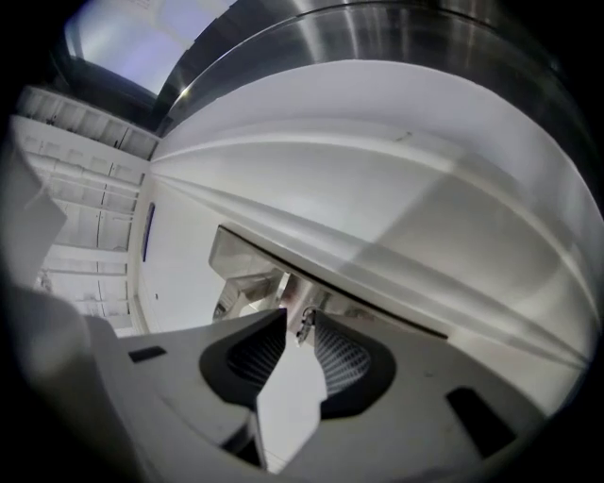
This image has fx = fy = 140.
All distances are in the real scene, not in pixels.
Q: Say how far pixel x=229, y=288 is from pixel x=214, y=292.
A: It's about 134 mm.
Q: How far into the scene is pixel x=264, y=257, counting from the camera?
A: Depth: 167 mm.
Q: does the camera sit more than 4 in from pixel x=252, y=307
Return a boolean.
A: true
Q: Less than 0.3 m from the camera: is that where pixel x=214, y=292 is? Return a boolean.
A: true
